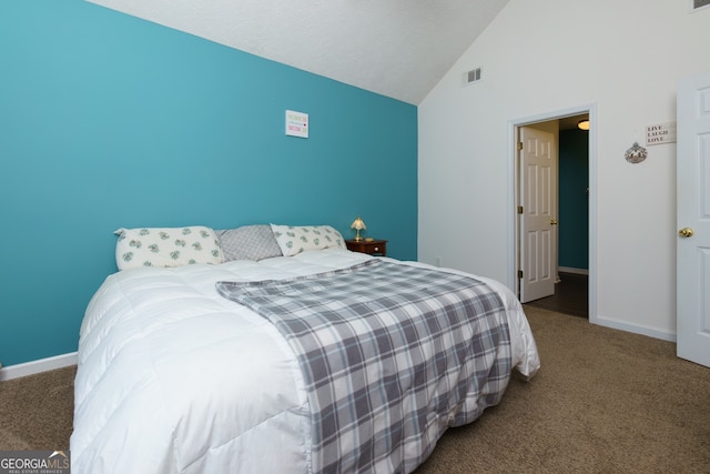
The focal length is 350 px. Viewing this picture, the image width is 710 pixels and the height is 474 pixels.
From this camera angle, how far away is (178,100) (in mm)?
2742

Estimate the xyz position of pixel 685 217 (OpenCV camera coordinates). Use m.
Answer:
(2.25, -0.14, 2.36)

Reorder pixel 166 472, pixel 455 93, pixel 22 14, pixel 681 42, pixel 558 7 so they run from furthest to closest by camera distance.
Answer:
1. pixel 455 93
2. pixel 558 7
3. pixel 681 42
4. pixel 22 14
5. pixel 166 472

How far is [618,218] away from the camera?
2.95 meters

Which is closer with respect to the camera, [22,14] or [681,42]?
[22,14]

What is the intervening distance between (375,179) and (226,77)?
1903 millimetres

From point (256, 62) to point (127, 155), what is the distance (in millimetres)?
1393

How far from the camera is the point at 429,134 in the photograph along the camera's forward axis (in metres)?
4.41

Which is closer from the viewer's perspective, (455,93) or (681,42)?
(681,42)

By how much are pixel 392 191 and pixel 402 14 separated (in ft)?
6.08

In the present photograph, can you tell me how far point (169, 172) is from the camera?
2727 mm

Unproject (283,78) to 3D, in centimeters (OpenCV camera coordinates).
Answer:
(-68, -151, 331)

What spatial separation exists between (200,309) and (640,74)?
358cm

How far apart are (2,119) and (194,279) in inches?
63.0

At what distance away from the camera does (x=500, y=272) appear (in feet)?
12.4

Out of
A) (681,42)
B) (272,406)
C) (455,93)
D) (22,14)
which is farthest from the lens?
(455,93)

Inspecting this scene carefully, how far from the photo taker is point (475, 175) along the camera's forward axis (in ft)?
13.0

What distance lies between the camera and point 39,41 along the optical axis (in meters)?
2.22

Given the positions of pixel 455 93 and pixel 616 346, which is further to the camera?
pixel 455 93

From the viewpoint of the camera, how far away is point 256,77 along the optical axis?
3143 millimetres

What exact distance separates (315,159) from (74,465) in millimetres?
3104

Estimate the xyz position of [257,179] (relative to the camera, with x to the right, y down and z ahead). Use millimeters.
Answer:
(-897, -533, 3203)

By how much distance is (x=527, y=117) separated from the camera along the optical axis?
3473 millimetres
